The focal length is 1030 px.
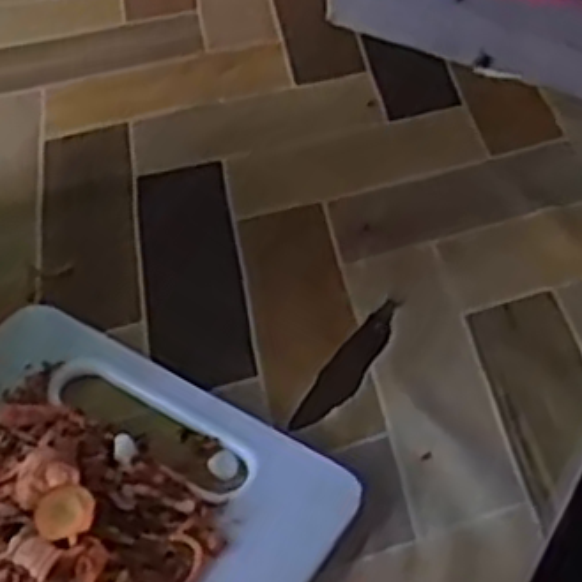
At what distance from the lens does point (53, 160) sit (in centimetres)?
62.0

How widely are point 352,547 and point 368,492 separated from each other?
0.091 feet

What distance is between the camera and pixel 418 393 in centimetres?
50.1

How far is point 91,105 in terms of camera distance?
2.105 feet

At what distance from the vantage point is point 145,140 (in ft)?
2.039

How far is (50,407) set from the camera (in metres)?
0.473

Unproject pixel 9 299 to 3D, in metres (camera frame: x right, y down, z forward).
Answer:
(-0.148, 0.005, 0.542)

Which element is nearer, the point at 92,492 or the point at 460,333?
the point at 92,492

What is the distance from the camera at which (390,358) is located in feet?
1.685

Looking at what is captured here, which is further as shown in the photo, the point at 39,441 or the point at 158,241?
the point at 158,241

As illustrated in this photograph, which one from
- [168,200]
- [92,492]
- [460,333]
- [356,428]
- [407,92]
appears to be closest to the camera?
[92,492]

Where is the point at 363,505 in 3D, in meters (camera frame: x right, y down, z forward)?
(0.031, 0.093, 0.452)

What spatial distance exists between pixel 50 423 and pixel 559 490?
23.0cm

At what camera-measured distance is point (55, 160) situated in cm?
61.9

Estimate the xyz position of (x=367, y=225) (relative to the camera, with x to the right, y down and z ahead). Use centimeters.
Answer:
(4.3, -3.7, 58.7)

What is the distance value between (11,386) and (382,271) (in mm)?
200

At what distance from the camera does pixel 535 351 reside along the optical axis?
523 millimetres

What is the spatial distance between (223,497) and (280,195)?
0.728ft

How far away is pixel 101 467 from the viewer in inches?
17.52

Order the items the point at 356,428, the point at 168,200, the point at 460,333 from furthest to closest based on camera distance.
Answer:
the point at 168,200, the point at 460,333, the point at 356,428

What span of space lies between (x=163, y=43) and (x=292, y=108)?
12.2 centimetres

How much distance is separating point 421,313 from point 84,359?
0.173 metres

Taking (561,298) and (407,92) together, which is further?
(407,92)
